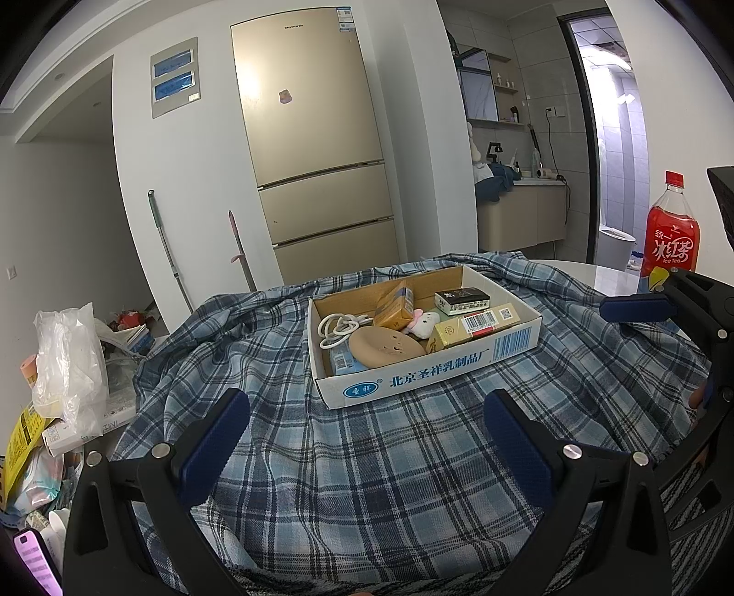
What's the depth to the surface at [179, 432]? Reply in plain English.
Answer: It's roughly 21.0 centimeters from the lens.
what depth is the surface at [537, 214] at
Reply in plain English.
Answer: About 140.4 centimeters.
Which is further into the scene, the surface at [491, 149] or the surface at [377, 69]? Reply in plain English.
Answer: The surface at [491, 149], it's more distant.
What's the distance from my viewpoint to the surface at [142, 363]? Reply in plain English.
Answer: 28.2 centimeters from the camera.
